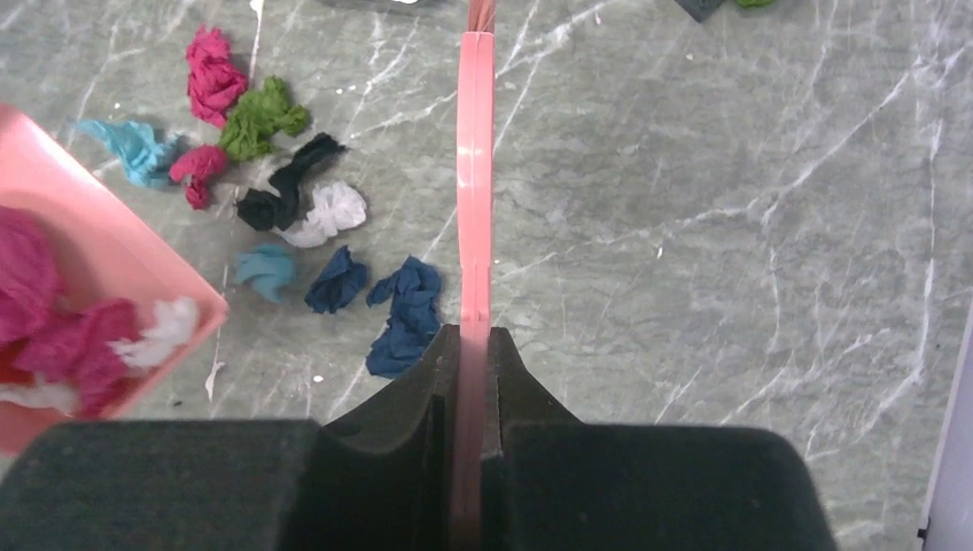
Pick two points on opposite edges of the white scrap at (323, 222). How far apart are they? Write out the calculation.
Actual size ≈ 3.2 cm
Opposite edges: (312, 199), (331, 237)
Size in pixels = √((331 − 312)² + (237 − 199)²) = 42 px
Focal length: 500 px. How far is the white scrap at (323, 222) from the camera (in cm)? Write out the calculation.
Depth = focal length × actual size ÷ size in pixels = 500 × 3.2 ÷ 42 = 38.1 cm
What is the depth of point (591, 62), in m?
0.385
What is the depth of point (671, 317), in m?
0.399
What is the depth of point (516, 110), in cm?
38.7
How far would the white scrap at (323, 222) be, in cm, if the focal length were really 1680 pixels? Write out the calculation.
Depth = focal length × actual size ÷ size in pixels = 1680 × 3.2 ÷ 42 = 128.0 cm
